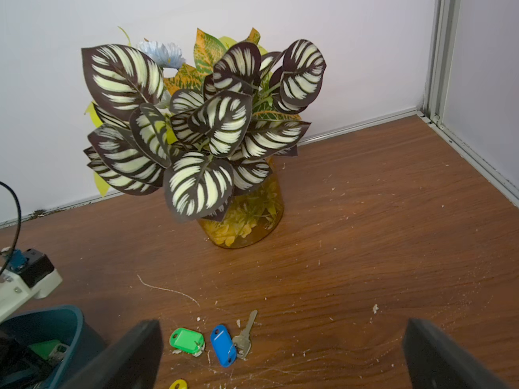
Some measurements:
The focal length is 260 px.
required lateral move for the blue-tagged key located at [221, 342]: left
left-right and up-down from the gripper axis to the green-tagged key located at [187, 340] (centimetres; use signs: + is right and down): [-11.0, 22.4]
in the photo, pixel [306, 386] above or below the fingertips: below
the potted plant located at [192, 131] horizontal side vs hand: left
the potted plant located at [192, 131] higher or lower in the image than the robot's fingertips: higher
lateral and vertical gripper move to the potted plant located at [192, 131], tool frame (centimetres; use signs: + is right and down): [-7.1, -2.4]
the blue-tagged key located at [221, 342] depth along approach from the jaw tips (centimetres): 14.4
